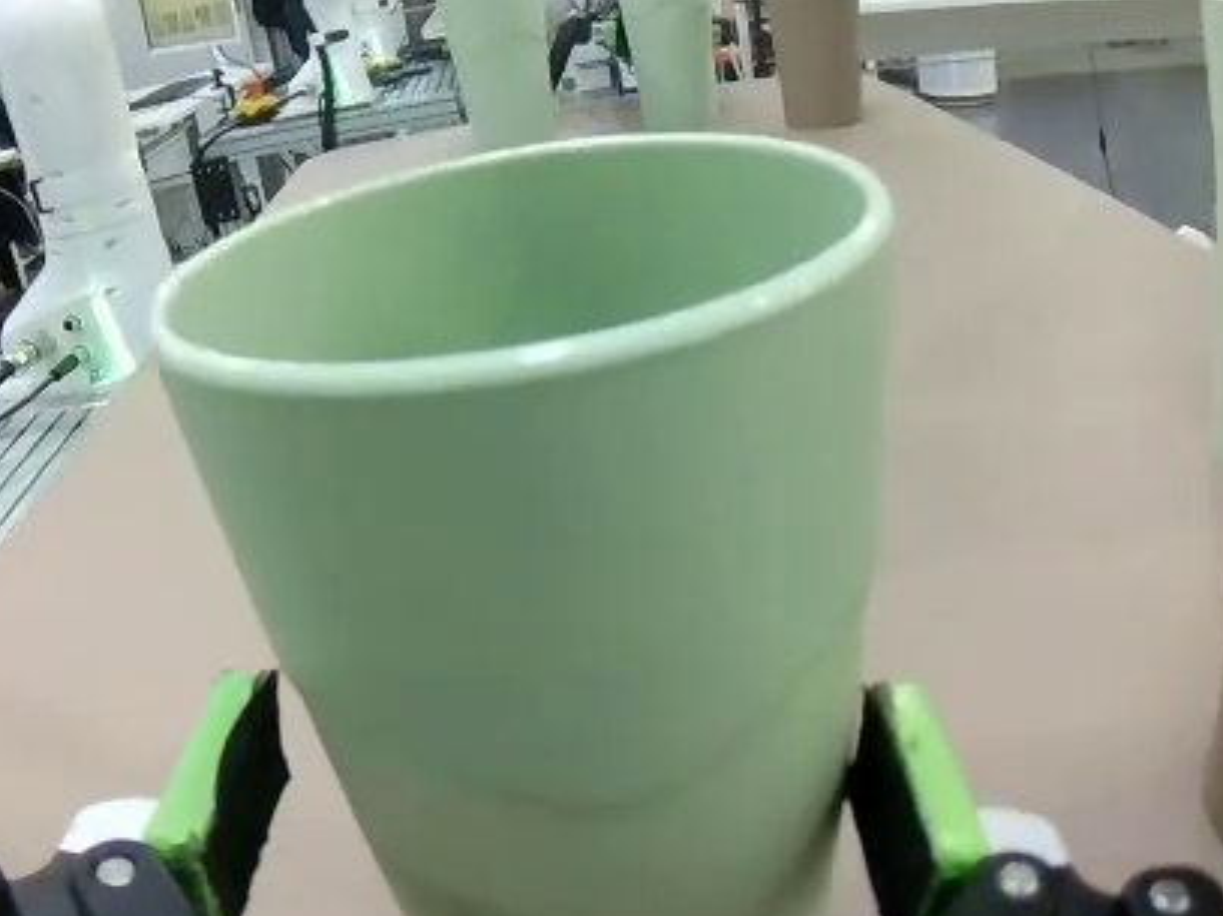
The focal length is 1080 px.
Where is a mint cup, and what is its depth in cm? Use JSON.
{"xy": [533, 409], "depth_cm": 7.7}
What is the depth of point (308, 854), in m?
0.24
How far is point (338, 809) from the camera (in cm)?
25.7
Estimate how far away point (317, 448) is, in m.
0.08
